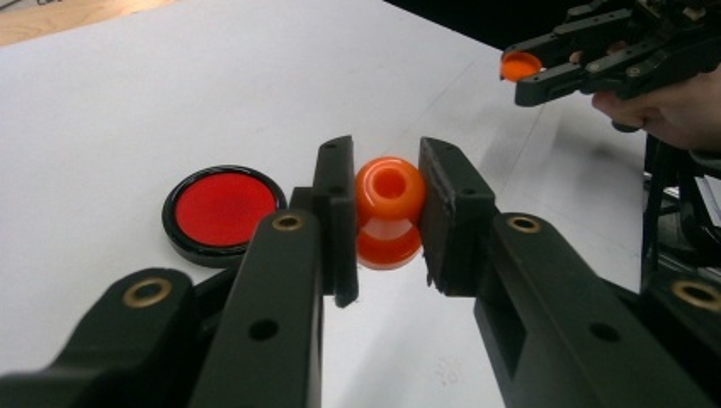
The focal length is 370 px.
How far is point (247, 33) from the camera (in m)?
0.376
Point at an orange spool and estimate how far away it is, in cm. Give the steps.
Position in the image: (388, 181)
Edge pixels: (390, 157), (390, 267)
Apparent size = 267 − 157 = 110 px
Actual size ≈ 3.2 cm
Distance = focal length × actual size ÷ apparent size = 370 × 3.2 ÷ 110 = 10.8 cm
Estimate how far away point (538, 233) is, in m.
0.074
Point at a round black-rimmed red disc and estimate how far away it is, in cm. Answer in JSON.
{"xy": [218, 203], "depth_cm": 21.4}
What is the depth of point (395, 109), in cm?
33.3
